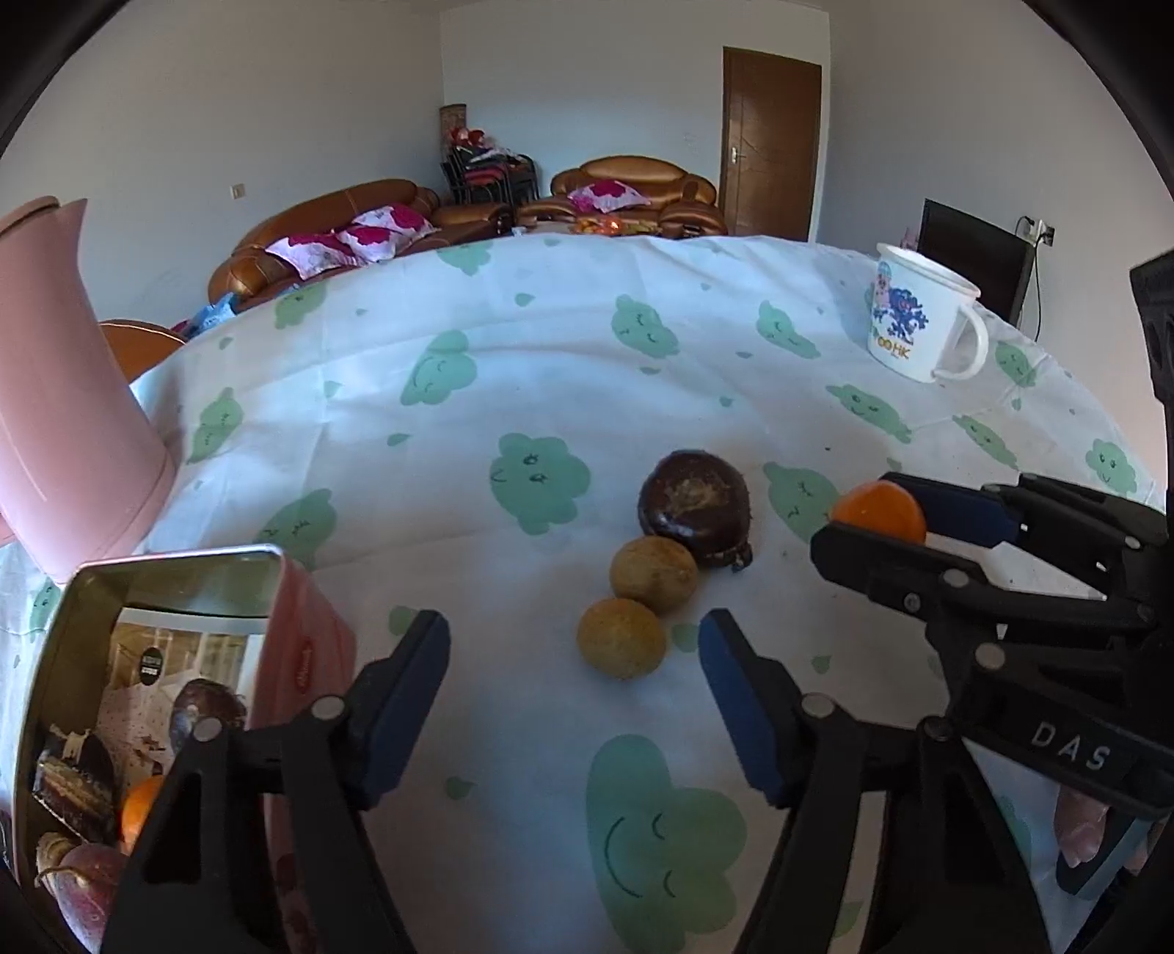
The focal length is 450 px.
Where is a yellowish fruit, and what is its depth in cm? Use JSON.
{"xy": [621, 637], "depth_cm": 12.4}
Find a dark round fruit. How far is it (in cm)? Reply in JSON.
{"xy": [695, 501], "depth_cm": 15.5}
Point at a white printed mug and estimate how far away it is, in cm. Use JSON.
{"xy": [919, 299], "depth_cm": 23.7}
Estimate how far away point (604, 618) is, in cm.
12.8
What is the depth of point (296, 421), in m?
0.243
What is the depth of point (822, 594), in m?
0.150
